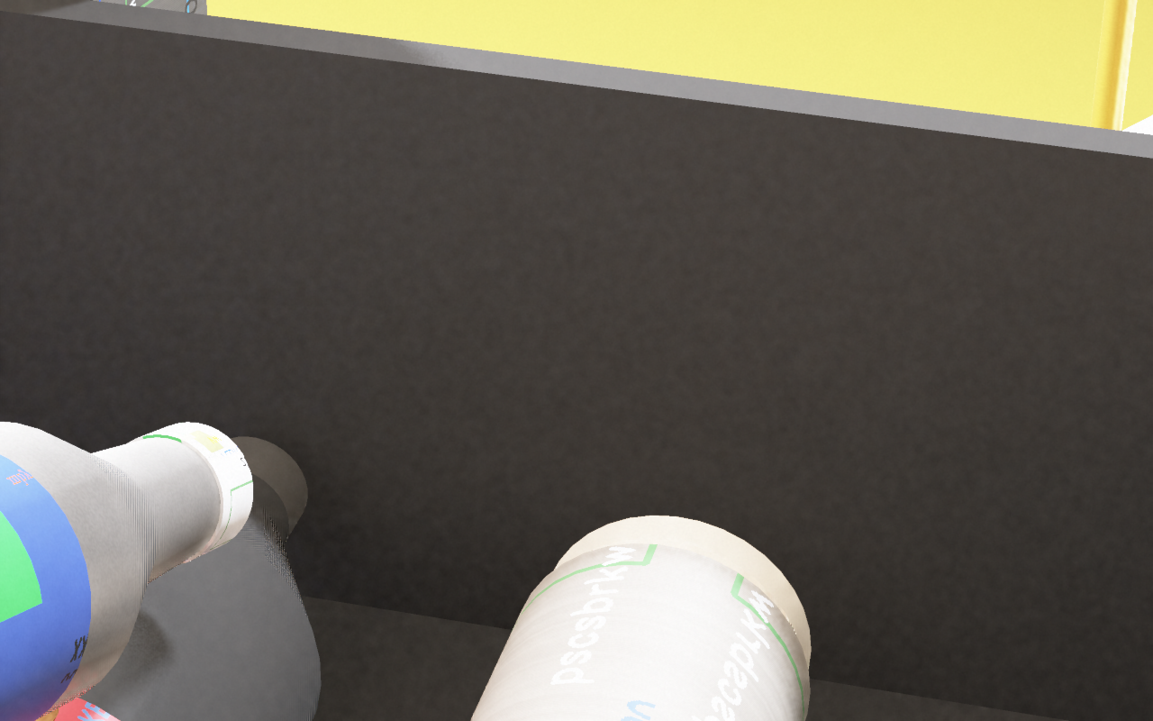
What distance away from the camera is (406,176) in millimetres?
822

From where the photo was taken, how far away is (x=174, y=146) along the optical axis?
83.5 centimetres

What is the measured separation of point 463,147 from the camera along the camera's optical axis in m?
0.814

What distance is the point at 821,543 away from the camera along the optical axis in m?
0.846

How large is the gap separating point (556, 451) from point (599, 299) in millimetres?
49

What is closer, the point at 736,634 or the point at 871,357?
the point at 736,634

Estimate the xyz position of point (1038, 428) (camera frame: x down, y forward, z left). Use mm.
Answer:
(17, 813, -117)

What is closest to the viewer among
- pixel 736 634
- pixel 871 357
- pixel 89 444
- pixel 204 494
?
pixel 204 494

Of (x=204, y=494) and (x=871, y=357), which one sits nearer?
(x=204, y=494)

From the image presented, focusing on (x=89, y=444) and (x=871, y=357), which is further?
(x=89, y=444)

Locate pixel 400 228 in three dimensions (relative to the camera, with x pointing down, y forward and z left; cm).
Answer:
(-3.4, 83.0, 4.5)

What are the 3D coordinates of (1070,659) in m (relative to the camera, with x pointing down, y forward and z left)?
(0.078, 0.845, -0.130)

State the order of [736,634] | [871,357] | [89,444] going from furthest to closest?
[89,444] > [871,357] > [736,634]

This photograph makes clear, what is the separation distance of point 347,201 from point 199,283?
0.169 ft

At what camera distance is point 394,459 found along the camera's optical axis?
2.841 ft

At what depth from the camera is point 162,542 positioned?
683 mm

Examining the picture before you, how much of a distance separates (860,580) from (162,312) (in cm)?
19.9

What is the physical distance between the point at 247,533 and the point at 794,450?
14.6 cm

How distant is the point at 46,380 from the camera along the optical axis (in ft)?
2.892

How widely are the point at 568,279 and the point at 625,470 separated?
0.057m

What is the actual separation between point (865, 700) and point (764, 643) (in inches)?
3.80

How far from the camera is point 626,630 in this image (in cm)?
75.3

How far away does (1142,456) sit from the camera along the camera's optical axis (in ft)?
2.657
